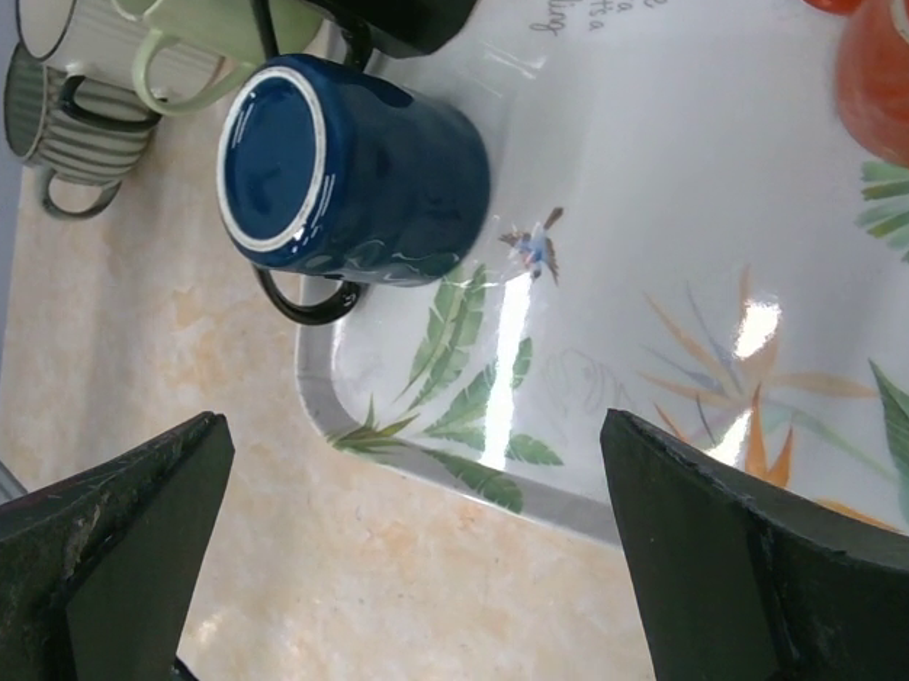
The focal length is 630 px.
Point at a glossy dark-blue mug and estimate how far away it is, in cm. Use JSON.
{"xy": [352, 158], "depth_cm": 22.1}
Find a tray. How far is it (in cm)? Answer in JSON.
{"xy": [728, 280], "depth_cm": 22.0}
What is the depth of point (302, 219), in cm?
22.6
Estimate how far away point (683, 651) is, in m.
0.104
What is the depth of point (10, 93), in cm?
44.8
